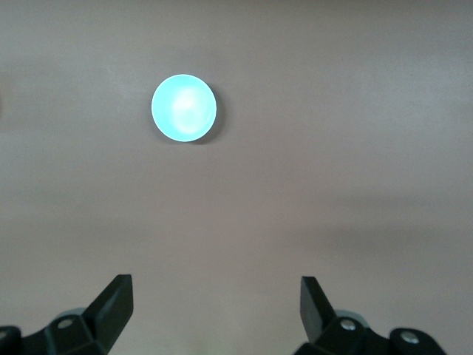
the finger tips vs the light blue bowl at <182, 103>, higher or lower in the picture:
lower
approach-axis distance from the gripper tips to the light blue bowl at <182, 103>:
41 cm
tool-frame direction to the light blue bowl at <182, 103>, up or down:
up
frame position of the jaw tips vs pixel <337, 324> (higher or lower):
higher
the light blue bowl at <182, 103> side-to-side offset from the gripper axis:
9 cm left
